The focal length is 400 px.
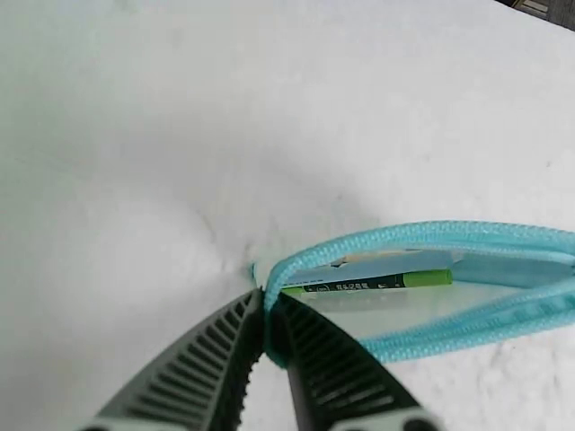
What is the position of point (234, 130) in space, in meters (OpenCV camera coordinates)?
(-0.038, -0.063, 0.292)

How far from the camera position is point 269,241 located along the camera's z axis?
276 millimetres

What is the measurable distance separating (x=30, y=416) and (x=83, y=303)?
7.3 centimetres

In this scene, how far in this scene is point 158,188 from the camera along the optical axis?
283 mm

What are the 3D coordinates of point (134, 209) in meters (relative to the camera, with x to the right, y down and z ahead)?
(-0.105, -0.006, 0.279)

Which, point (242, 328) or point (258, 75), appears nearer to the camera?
point (242, 328)

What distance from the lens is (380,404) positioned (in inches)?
3.36

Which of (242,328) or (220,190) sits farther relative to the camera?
(220,190)

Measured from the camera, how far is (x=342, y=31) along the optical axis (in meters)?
0.308

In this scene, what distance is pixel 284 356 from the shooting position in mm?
118

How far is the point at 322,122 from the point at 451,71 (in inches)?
4.24

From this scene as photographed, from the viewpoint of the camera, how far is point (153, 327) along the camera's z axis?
26.9 cm

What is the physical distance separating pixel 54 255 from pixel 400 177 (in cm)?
24.4

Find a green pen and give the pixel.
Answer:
(370, 283)

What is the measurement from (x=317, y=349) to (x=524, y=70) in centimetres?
31.1

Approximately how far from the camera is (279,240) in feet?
0.917

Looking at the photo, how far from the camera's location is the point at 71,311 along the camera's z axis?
267 millimetres
